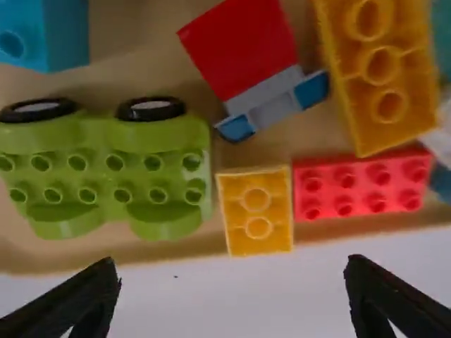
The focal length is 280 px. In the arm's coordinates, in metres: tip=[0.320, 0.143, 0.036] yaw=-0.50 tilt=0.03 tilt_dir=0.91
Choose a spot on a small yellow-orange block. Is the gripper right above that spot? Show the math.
Small yellow-orange block: at (255, 212)
Going straight down, the gripper lands at: (232, 213)
Offset right in the image ≈ 0.011 m
Offset up in the image ≈ 0.001 m
Image right, in the arm's axes = (cos(yaw), sin(yaw)) = (cos(-0.50), sin(-0.50)) = (0.878, -0.479)
Image up, in the arm's axes = (-sin(yaw), cos(yaw)) = (0.479, 0.878)
Move = offset right × image right + offset up × image up = 0.011 × (0.878, -0.479) + 0.001 × (0.479, 0.878) = (0.010, -0.004) m
New position = tip + move = (0.320, 0.143) + (0.010, -0.004) = (0.330, 0.139) m
Length of the move = √(0.010² + (-0.004)²) = 0.011 m
Lined up (within 0.02 m)? 0.011 < 0.02, so yes
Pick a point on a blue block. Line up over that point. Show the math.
Blue block: at (49, 36)
Going straight down, the gripper lands at: (232, 213)
Offset right in the image ≈ -0.060 m
Offset up in the image ≈ 0.075 m
Image right, in the arm's axes = (cos(yaw), sin(yaw)) = (cos(-0.50), sin(-0.50)) = (0.878, -0.479)
Image up, in the arm's axes = (-sin(yaw), cos(yaw)) = (0.479, 0.878)
Move = offset right × image right + offset up × image up = -0.060 × (0.878, -0.479) + 0.075 × (0.479, 0.878) = (-0.017, 0.095) m
New position = tip + move = (0.320, 0.143) + (-0.017, 0.095) = (0.303, 0.238) m
Length of the move = √((-0.017)² + 0.095²) = 0.097 m
Already lined up (within 0.02 m)? 0.097 ≥ 0.02, so no
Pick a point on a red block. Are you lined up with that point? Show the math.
Red block: at (361, 184)
Going straight down, the gripper lands at: (232, 213)
Offset right in the image ≈ 0.063 m
Offset up in the image ≈ 0.010 m
Image right, in the arm's axes = (cos(yaw), sin(yaw)) = (cos(-0.50), sin(-0.50)) = (0.878, -0.479)
Image up, in the arm's axes = (-sin(yaw), cos(yaw)) = (0.479, 0.878)
Move = offset right × image right + offset up × image up = 0.063 × (0.878, -0.479) + 0.010 × (0.479, 0.878) = (0.060, -0.021) m
New position = tip + move = (0.320, 0.143) + (0.060, -0.021) = (0.380, 0.122) m
Length of the move = √(0.060² + (-0.021)²) = 0.064 m
Lined up (within 0.02 m)? 0.064 ≥ 0.02, so no
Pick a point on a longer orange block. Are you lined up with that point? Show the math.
Longer orange block: at (380, 67)
Going straight down, the gripper lands at: (232, 213)
Offset right in the image ≈ 0.055 m
Offset up in the image ≈ 0.064 m
Image right, in the arm's axes = (cos(yaw), sin(yaw)) = (cos(-0.50), sin(-0.50)) = (0.878, -0.479)
Image up, in the arm's axes = (-sin(yaw), cos(yaw)) = (0.479, 0.878)
Move = offset right × image right + offset up × image up = 0.055 × (0.878, -0.479) + 0.064 × (0.479, 0.878) = (0.079, 0.030) m
New position = tip + move = (0.320, 0.143) + (0.079, 0.030) = (0.399, 0.173) m
Length of the move = √(0.079² + 0.030²) = 0.085 m
Lined up (within 0.02 m)? 0.085 ≥ 0.02, so no
